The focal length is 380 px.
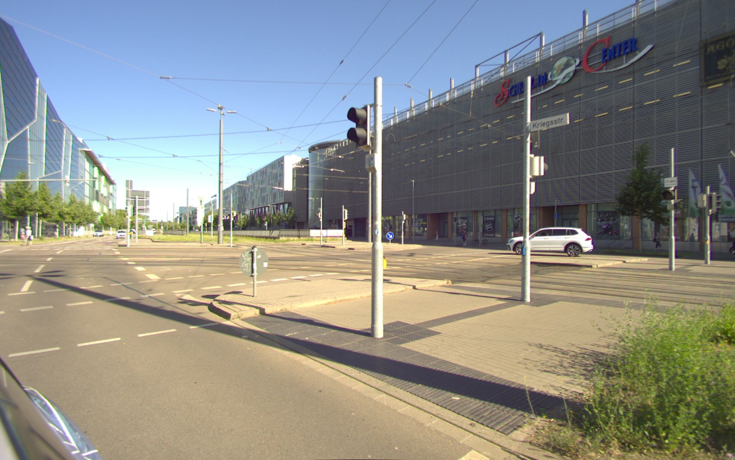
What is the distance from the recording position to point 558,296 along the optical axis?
26.2ft

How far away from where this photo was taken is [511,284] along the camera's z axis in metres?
10.3

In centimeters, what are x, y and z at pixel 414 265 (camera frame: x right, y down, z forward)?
(230, 155, 1668)

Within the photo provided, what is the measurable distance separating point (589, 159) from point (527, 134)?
39835 millimetres

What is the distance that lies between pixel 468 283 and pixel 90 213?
85.0 meters

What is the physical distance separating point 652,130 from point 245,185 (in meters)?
38.9

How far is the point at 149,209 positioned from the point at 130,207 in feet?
5.19

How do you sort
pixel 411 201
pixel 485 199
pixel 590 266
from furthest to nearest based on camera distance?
pixel 411 201 → pixel 485 199 → pixel 590 266

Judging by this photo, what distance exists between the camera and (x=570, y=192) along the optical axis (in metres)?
42.6

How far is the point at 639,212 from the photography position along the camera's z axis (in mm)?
30014

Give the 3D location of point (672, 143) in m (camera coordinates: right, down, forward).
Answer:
(27.97, -7.43, 34.38)

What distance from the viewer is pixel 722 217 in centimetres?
3177

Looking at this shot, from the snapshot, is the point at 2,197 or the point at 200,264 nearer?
the point at 200,264

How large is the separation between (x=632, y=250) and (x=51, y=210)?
208ft

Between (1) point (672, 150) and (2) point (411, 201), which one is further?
(2) point (411, 201)

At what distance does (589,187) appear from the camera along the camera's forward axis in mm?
40859

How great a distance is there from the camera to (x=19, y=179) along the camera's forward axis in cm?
3869

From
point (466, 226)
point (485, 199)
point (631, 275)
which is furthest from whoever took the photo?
point (466, 226)

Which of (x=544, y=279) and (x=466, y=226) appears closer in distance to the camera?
(x=544, y=279)

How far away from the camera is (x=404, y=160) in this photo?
7505 cm

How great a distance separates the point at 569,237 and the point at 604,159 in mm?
23595

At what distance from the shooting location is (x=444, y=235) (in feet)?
213

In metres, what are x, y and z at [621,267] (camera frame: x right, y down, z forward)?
(10.38, 1.49, 15.26)
